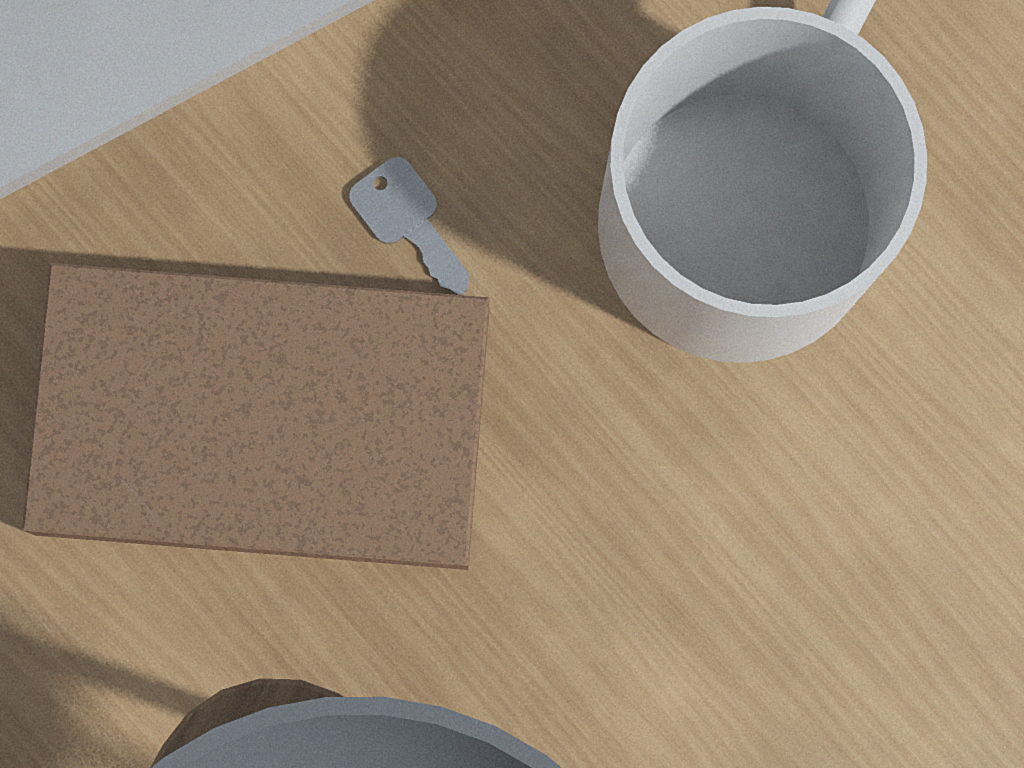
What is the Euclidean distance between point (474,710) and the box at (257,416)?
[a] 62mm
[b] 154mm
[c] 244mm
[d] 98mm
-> d
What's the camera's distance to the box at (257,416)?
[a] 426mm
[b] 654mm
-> b
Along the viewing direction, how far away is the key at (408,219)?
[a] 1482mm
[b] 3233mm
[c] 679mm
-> c
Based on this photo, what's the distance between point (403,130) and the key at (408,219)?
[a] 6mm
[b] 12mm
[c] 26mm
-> c
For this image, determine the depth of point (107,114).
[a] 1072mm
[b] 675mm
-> b
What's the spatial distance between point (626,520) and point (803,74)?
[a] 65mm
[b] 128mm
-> b
